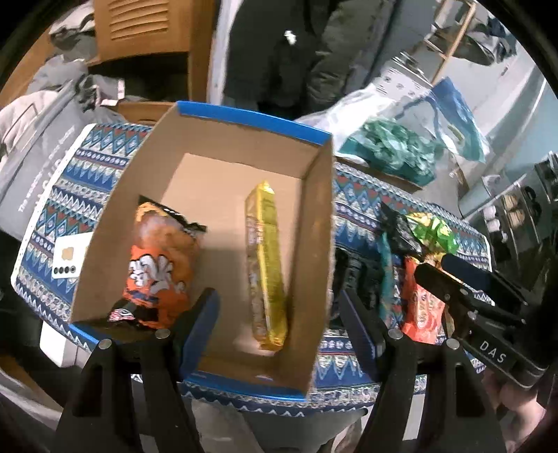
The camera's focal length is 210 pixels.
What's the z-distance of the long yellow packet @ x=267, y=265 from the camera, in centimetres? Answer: 24.5 cm, roughly.
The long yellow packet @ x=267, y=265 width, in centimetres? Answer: My estimate is 4.3 cm.
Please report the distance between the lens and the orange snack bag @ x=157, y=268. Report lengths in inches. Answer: The camera is 7.3 in from the orange snack bag @ x=157, y=268.
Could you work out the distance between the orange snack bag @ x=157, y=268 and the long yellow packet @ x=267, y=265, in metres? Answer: Best guess: 0.122 m.
